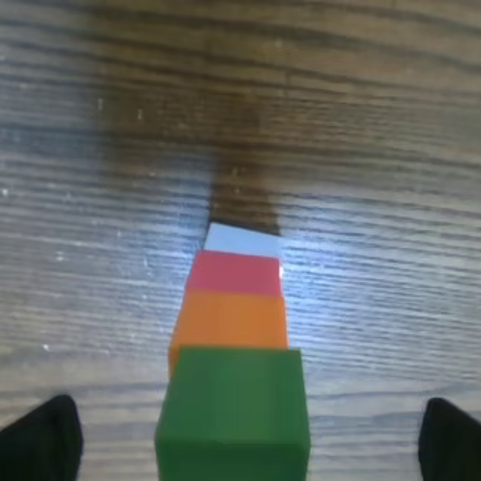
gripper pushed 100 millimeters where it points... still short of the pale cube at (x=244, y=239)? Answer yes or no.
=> no
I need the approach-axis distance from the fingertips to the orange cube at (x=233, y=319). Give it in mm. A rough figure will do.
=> 26 millimeters
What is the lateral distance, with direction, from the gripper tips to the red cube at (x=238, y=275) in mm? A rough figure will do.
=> 4 millimeters left
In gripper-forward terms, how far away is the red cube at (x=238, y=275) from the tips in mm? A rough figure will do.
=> 47 millimeters
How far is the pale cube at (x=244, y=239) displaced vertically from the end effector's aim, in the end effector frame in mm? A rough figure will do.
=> 4 millimeters up
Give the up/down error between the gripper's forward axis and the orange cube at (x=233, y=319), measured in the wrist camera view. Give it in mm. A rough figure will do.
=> 7 millimeters up
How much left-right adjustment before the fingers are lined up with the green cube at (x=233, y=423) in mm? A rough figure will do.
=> 3 millimeters left
